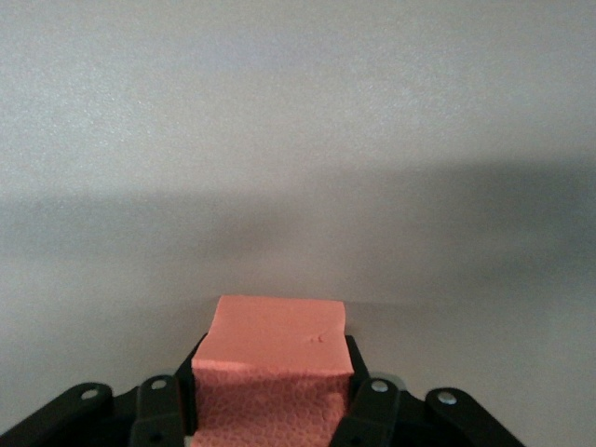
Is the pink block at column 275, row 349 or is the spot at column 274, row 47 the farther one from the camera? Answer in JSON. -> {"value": "spot at column 274, row 47"}
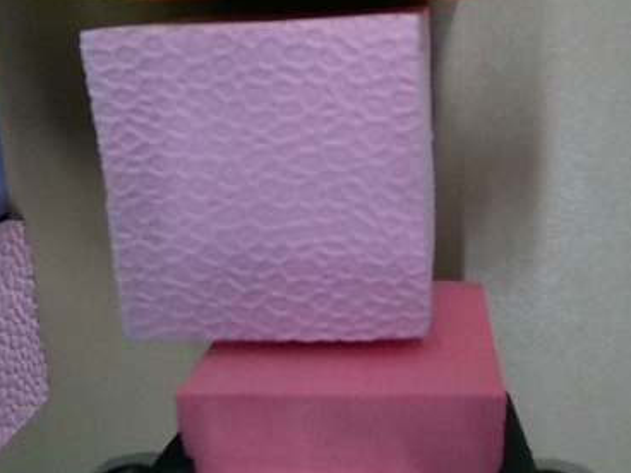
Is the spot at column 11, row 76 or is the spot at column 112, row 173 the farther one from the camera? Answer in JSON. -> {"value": "spot at column 11, row 76"}
